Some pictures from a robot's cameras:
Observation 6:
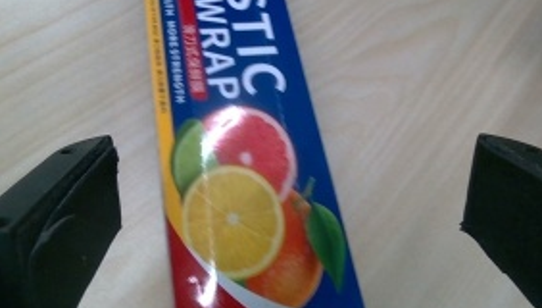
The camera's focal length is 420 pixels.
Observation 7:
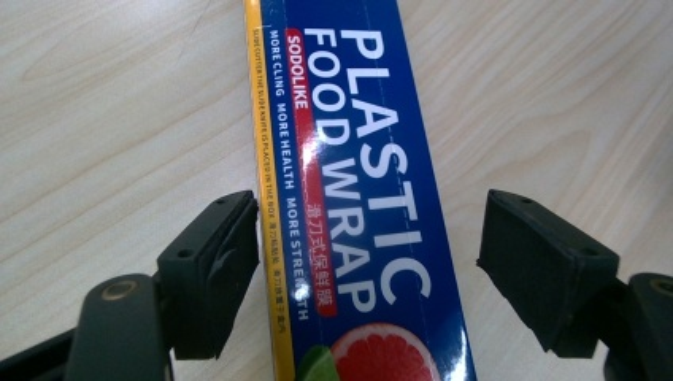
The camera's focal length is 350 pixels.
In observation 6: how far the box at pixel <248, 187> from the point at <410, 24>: About 0.156 m.
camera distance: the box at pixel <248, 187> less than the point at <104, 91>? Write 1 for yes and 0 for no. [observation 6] 1
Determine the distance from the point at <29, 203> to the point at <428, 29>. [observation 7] About 0.197 m.
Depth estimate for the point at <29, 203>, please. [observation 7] About 0.132 m.
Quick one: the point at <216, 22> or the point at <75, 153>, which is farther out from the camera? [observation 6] The point at <216, 22>.
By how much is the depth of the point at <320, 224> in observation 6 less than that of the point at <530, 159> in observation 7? 0.042 m.
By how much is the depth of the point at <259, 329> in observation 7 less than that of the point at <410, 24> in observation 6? 0.098 m.
